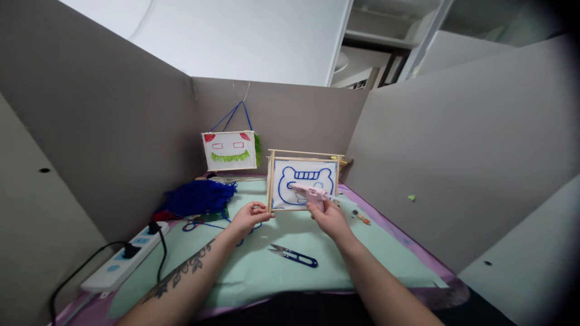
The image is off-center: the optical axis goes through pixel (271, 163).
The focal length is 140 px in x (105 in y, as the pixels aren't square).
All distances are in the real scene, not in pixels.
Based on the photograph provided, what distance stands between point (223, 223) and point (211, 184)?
0.611 feet

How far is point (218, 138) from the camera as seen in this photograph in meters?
0.54

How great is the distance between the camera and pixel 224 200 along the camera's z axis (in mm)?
501

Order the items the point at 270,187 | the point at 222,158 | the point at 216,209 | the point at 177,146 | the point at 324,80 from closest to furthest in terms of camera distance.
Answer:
the point at 270,187 < the point at 216,209 < the point at 222,158 < the point at 177,146 < the point at 324,80

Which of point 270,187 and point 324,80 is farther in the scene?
point 324,80

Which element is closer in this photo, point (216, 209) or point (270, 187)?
point (270, 187)

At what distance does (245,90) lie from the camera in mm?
608

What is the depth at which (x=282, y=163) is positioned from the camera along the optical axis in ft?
1.32

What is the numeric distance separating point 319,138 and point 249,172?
549 mm

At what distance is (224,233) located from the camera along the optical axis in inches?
12.74

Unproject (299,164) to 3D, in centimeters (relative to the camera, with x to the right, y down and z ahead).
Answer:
(8.0, 0.5, 41.1)

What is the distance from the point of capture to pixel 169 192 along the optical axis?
0.49 meters

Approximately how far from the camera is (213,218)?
0.46m

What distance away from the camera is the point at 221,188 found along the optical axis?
517mm

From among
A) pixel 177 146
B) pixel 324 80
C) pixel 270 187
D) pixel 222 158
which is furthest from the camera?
pixel 324 80

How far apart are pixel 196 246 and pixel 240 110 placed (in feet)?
2.16

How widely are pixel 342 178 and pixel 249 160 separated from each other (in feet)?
1.77

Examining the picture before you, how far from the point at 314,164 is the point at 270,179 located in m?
0.14

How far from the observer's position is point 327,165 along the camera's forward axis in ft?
1.38

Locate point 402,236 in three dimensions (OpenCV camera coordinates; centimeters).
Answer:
(40.8, 30.4, 44.3)

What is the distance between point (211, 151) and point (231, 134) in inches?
4.48

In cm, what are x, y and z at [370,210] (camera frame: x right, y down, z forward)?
(38.8, 24.6, 56.1)

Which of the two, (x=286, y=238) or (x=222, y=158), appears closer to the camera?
(x=286, y=238)
